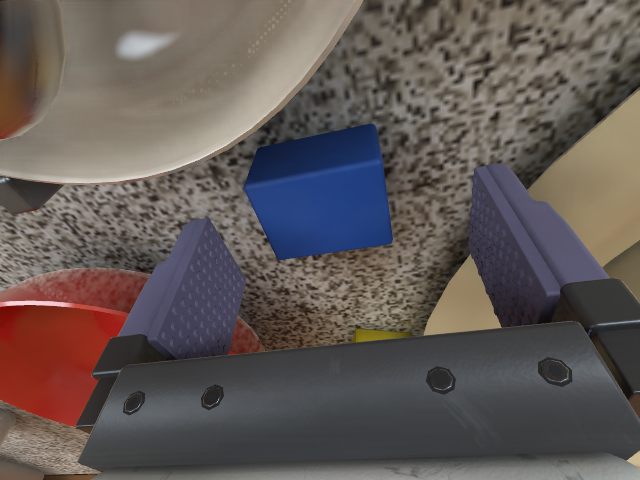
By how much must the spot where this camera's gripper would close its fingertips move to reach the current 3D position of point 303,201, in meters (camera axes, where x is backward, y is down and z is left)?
(0.009, -0.011, 0.015)

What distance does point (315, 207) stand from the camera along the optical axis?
0.12 meters

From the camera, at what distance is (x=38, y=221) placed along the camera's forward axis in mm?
175

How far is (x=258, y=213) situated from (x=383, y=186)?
1.86 inches

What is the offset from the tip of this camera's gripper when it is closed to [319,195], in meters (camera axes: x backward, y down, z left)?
(0.011, -0.013, 0.009)

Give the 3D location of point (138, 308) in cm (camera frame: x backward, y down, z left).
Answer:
(-9.9, 2.0, 5.4)

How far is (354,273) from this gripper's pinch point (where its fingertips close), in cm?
6.7

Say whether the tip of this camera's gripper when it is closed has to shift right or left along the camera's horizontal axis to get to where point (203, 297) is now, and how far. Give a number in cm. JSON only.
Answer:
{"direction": "left", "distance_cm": 4.8}

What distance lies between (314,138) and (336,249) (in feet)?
0.15

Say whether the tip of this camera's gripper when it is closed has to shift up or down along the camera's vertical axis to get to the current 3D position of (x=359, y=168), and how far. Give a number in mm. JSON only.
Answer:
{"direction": "up", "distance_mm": 21}

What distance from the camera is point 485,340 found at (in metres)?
0.06

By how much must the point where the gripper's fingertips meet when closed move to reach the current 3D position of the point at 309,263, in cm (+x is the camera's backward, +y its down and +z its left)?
(-5.8, 1.6, 1.4)

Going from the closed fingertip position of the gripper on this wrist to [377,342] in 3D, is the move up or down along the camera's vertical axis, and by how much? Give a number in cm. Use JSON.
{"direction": "down", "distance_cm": 2.3}

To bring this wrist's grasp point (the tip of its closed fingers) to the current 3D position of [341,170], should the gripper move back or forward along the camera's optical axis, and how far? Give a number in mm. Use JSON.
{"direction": "back", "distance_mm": 18}

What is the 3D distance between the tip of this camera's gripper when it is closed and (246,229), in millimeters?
63

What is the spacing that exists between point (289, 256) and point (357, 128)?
59mm

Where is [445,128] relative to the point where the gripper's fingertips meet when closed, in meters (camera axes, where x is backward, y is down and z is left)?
(-0.001, -0.041, -0.041)

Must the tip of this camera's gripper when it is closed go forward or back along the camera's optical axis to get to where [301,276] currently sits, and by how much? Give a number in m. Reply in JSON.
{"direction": "forward", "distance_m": 0.066}

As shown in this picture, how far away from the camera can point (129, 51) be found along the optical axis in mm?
104

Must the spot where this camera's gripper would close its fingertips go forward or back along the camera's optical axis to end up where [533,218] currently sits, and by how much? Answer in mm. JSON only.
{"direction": "back", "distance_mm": 45}
